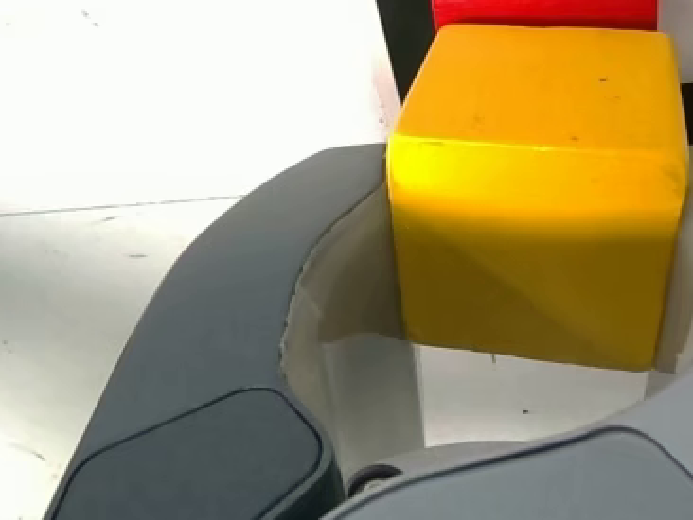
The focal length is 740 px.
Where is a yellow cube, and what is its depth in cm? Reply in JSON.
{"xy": [536, 148], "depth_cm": 9.7}
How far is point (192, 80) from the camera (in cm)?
20.0
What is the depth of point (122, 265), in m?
0.25
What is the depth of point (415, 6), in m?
0.18
